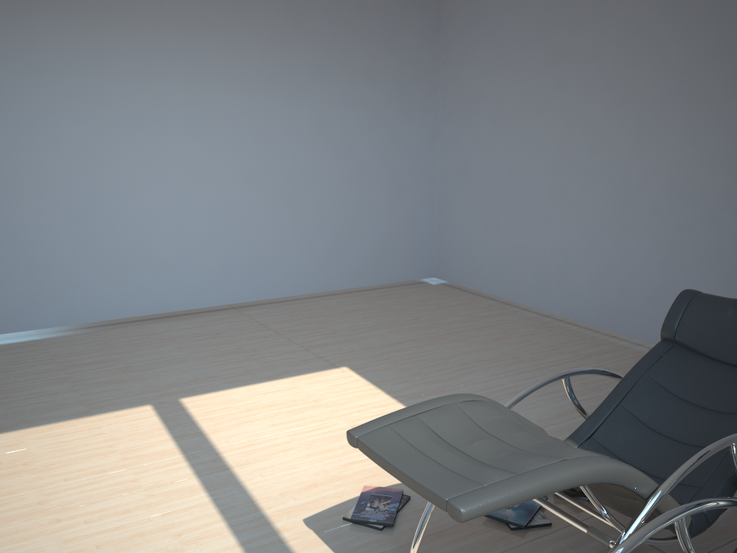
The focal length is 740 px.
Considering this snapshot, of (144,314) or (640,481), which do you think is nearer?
(640,481)

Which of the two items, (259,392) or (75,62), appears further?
(75,62)

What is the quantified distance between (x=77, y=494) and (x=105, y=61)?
366 centimetres

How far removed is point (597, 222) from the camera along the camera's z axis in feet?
19.9

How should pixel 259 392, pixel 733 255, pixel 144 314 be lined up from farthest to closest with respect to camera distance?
pixel 144 314 → pixel 733 255 → pixel 259 392

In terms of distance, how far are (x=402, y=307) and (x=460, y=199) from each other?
1366 millimetres

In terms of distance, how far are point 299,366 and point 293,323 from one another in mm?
1105

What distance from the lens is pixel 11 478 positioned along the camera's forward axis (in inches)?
141

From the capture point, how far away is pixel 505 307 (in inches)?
273

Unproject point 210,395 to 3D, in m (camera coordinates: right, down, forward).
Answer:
(-1.00, 0.75, 4.68)

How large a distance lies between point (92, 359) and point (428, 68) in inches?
169

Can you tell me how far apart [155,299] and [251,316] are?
0.84 metres

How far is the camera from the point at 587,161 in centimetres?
608

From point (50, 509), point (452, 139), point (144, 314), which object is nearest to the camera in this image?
point (50, 509)

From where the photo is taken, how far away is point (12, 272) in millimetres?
5716

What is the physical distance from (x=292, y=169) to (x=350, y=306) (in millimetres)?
1379

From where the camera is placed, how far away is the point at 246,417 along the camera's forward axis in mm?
4352

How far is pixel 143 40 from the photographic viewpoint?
5.92 metres

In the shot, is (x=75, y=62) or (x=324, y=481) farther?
(x=75, y=62)

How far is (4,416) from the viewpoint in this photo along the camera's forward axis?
170 inches

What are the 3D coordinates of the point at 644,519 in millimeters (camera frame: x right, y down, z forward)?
(873, 766, 2363)

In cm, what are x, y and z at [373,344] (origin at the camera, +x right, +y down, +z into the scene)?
(4, 53, 577)

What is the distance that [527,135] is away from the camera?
6622 millimetres
